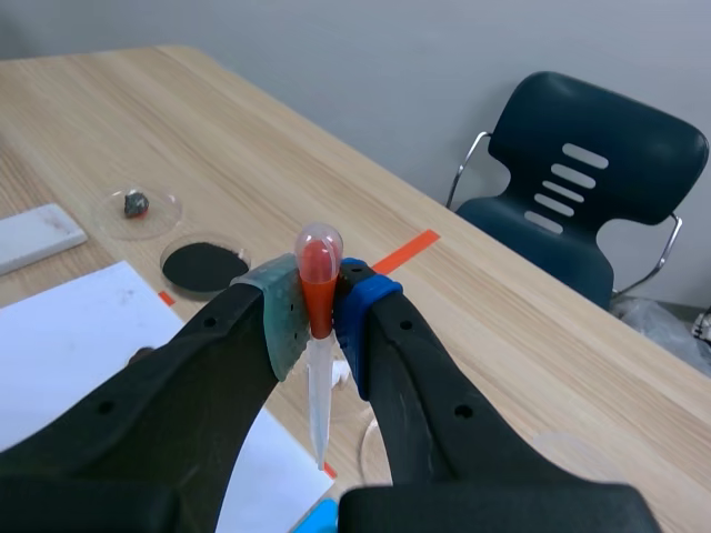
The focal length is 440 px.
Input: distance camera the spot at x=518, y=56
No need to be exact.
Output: 103 cm
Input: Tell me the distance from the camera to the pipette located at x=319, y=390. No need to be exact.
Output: 14 cm
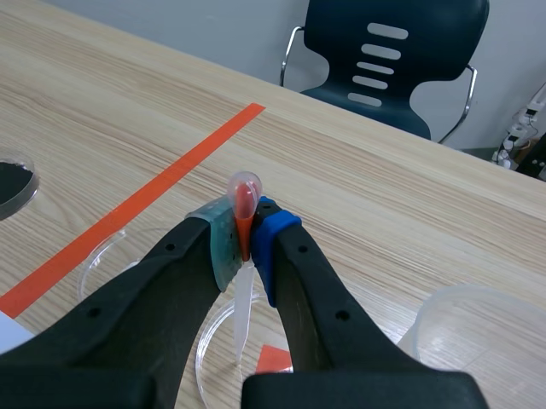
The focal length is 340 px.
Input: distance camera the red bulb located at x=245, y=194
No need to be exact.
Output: 10 cm
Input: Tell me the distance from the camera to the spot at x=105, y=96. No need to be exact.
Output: 39 cm
